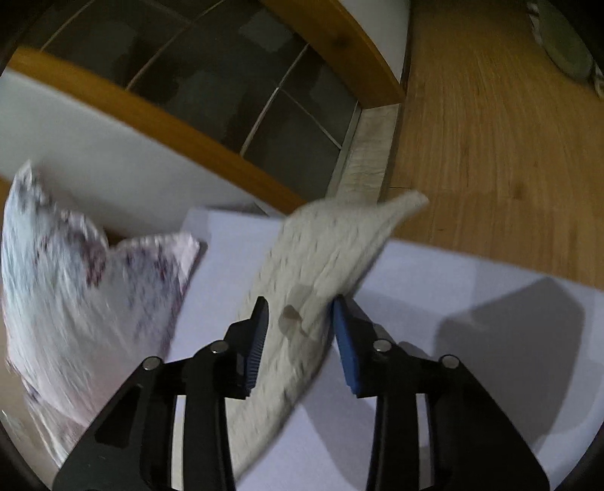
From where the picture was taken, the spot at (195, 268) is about 0.269 meters away.
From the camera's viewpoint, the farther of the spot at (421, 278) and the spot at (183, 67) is the spot at (183, 67).
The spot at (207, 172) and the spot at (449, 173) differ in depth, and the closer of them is the spot at (207, 172).
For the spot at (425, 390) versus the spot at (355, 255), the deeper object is the spot at (355, 255).
